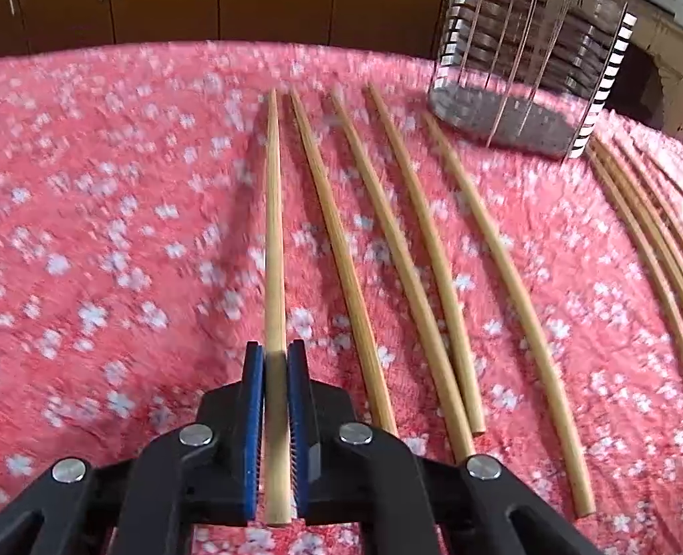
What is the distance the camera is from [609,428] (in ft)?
0.48

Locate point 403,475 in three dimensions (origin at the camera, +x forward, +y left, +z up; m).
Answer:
(0.064, -0.011, -0.033)

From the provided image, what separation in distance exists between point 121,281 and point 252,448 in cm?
11.2

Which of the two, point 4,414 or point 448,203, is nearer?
point 4,414

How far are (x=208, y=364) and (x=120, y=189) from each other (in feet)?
0.36

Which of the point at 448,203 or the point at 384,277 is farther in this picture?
the point at 448,203

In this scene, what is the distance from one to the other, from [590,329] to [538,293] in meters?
0.04

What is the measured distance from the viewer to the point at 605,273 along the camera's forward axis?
20.9 centimetres

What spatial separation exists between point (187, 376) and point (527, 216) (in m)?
0.20

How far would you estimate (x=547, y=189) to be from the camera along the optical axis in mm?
253

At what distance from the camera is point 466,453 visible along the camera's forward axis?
12.7cm

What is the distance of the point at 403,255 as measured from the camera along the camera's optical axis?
0.18m

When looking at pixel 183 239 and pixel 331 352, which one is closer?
pixel 331 352

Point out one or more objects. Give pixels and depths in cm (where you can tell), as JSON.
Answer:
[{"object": "red floral cloth", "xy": [10, 284], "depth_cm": 13.7}, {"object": "metal wire utensil holder", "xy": [525, 37]}, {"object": "long wooden chopstick", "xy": [274, 231], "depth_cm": 16.7}]

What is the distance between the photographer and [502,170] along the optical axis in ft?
0.84

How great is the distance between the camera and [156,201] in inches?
7.24

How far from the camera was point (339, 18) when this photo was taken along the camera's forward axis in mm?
1176

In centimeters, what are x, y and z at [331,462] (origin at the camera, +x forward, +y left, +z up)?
(7.0, 0.1, -3.4)
